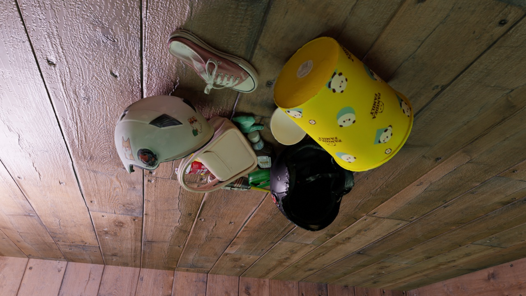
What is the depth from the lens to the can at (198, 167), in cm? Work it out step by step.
Edge pixels: (185, 171), (210, 172)
Physical size across the line of sight ≈ 8.5 cm
Size in pixels = √((210 − 185)² + (172 − 171)²) = 25 px
Focal length ≈ 380 px
Distance from the camera = focal length × physical size ÷ size in pixels = 380 × 8.5 ÷ 25 = 129.2 cm
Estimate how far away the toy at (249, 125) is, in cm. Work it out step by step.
Edge pixels: (232, 119), (263, 129)
Physical size across the line of sight ≈ 9.5 cm
Size in pixels = √((263 − 232)² + (129 − 119)²) = 33 px
Distance from the camera = focal length × physical size ÷ size in pixels = 380 × 9.5 ÷ 33 = 109.4 cm
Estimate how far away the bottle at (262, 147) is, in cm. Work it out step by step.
Edge pixels: (255, 130), (270, 167)
Physical size across the line of sight ≈ 13.1 cm
Size in pixels = √((270 − 255)² + (167 − 130)²) = 40 px
Distance from the camera = focal length × physical size ÷ size in pixels = 380 × 13.1 ÷ 40 = 124.5 cm
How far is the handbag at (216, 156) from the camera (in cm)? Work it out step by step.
Edge pixels: (179, 183), (244, 136)
Physical size across the line of sight ≈ 23.7 cm
Size in pixels = √((244 − 179)² + (183 − 136)²) = 80 px
Distance from the camera = focal length × physical size ÷ size in pixels = 380 × 23.7 ÷ 80 = 112.6 cm
